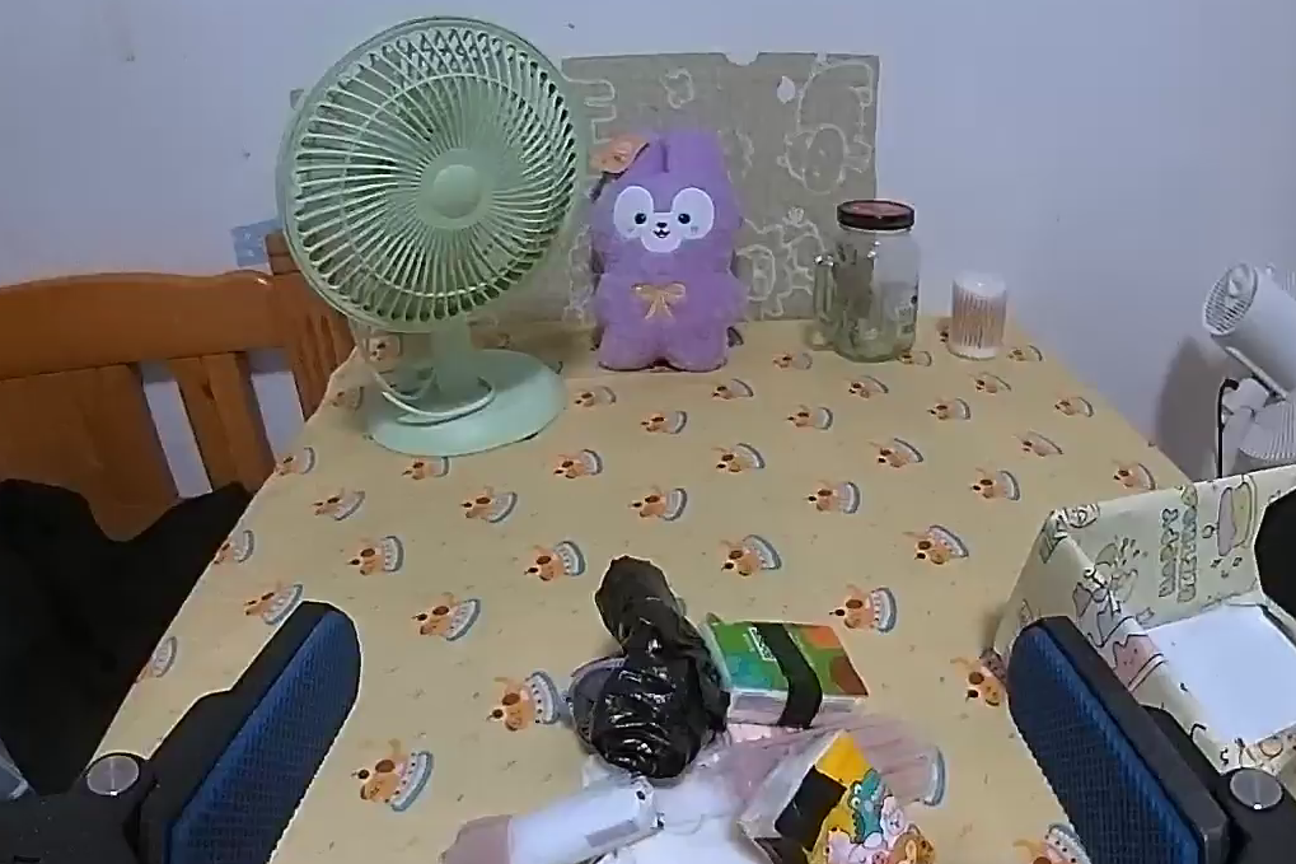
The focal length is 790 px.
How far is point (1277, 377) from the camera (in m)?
0.70
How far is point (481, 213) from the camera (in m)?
0.49
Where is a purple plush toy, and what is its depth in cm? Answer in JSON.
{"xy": [667, 223], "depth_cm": 69.1}
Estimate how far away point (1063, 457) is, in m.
0.55
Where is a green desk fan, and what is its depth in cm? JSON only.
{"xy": [433, 159], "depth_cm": 46.2}
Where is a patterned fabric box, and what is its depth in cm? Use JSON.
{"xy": [1126, 566], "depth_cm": 33.3}
